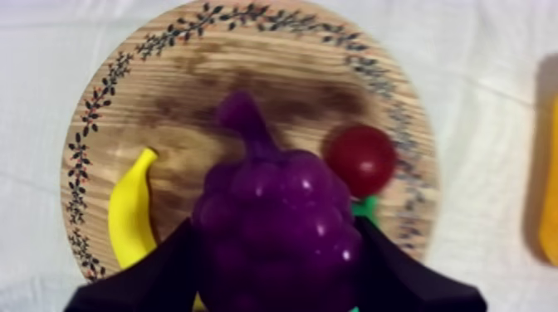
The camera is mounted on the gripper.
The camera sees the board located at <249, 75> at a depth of 23.4 cm.
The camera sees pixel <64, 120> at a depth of 23.7 cm.
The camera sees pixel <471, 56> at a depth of 24.2 cm.
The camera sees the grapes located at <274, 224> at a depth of 9.5 cm.
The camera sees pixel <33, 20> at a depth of 23.8 cm.
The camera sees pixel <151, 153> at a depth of 22.6 cm.
